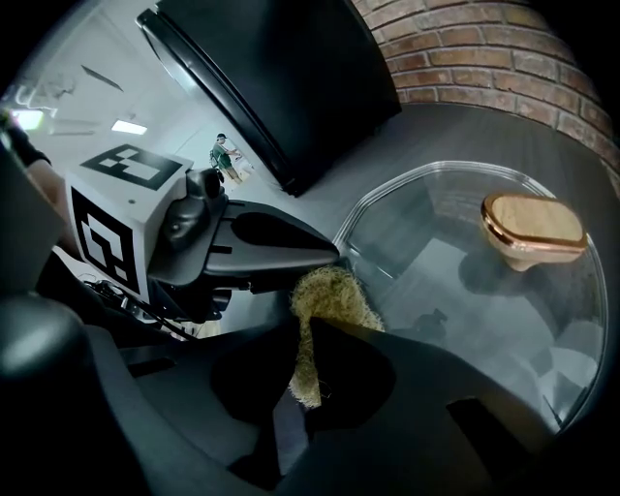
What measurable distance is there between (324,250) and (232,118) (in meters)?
0.252

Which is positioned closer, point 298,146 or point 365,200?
point 365,200

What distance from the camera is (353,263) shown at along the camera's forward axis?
0.145m

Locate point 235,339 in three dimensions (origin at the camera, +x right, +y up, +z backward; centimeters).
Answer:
(-3.7, -4.9, -6.2)

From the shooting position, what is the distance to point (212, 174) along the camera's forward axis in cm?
9.2

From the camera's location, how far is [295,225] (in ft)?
0.433

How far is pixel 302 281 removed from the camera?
11.4cm

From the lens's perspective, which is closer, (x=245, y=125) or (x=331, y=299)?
(x=331, y=299)

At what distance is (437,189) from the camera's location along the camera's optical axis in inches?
5.40

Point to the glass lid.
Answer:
(455, 290)

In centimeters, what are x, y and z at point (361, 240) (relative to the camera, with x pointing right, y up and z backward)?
(5.9, 0.3, -15.5)

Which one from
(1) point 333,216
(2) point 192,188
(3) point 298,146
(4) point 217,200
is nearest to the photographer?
(2) point 192,188

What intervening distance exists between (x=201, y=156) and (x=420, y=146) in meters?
4.198

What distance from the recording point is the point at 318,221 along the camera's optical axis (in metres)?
0.215

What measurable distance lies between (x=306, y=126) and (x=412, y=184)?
20.4cm

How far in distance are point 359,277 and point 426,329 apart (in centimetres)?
7.1

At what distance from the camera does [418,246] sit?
118 millimetres

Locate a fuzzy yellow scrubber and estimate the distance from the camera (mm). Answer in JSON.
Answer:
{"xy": [333, 296], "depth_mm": 113}

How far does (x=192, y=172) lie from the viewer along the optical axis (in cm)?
8.0
